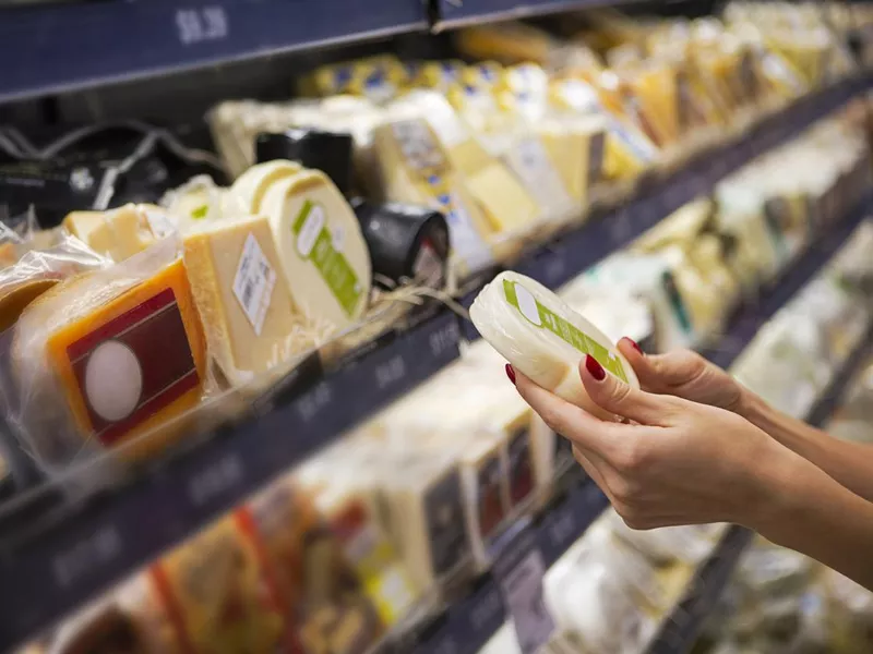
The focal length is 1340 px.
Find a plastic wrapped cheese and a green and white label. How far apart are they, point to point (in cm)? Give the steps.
Plastic wrapped cheese: pixel (545, 337), depth ≈ 81.9 cm
Green and white label: pixel (560, 327), depth ≈ 85.7 cm
Difference across the image ≈ 1.4 cm
Depth difference = 85.7 − 81.9 = 3.8 cm
Distance = √(difference across the image² + depth difference²) = √(1.4² + 3.8²) = 4.0 cm
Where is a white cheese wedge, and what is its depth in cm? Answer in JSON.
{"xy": [241, 295], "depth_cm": 82.1}
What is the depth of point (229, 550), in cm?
92.9
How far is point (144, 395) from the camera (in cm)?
73.4
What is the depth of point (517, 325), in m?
0.807
